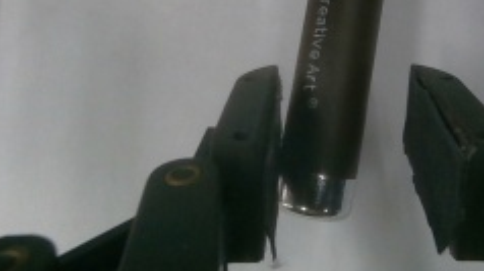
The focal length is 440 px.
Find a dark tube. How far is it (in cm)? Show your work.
Location: (324, 135)
Opposite edges: (304, 29), (374, 41)
Span in the image = sqrt((374 - 304)^2 + (41 - 29)^2) = 71 px
True span: about 1.7 cm
Distance from the camera = focal length * true span / span in the image = 440 * 1.7 / 71 = 10.5 cm
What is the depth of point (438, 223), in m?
0.084
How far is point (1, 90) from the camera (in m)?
0.185
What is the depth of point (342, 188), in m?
0.100
